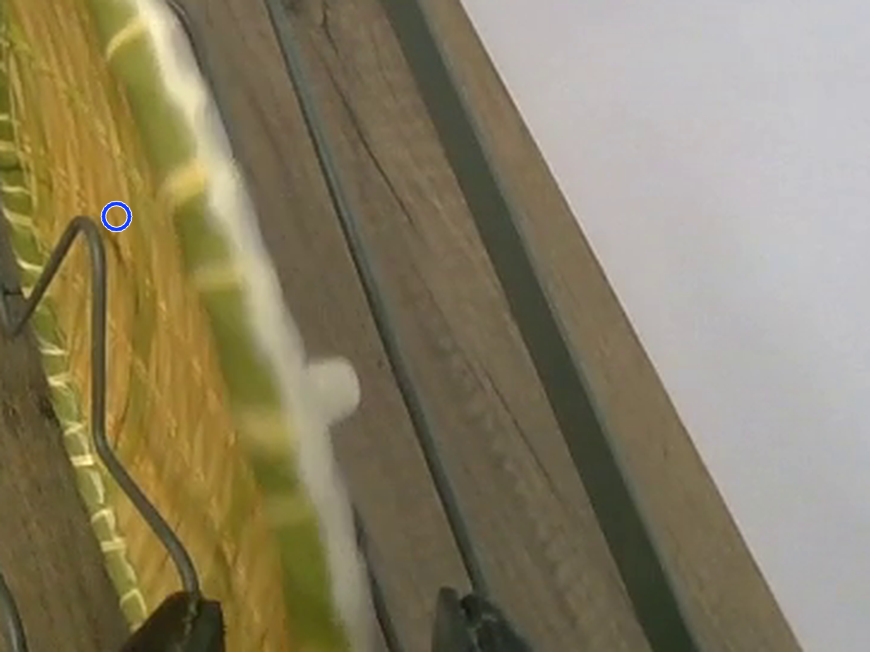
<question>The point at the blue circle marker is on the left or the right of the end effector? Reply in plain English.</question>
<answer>With the gripper as reference, the point at the blue circle marker sits to the left.</answer>
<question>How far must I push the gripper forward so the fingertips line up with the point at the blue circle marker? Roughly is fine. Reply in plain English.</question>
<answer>The gripper's remaining advance to be level with the point at the blue circle marker is 7 cm.</answer>
